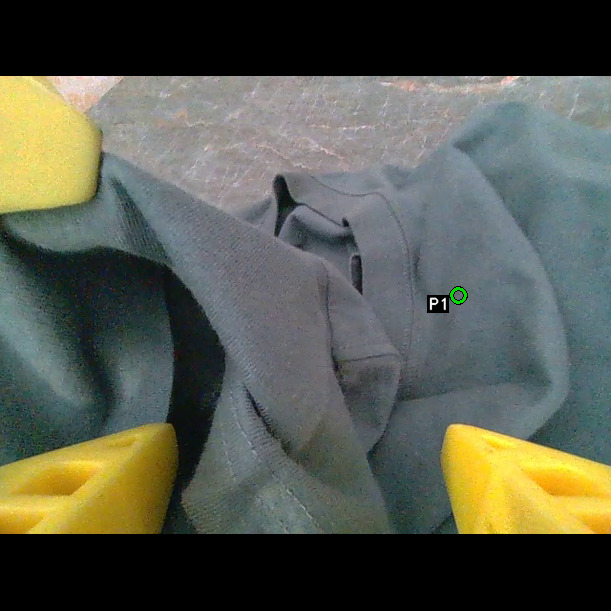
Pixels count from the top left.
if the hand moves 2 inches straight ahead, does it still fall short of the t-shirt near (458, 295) Yes
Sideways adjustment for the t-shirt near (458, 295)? Right by 3 inches
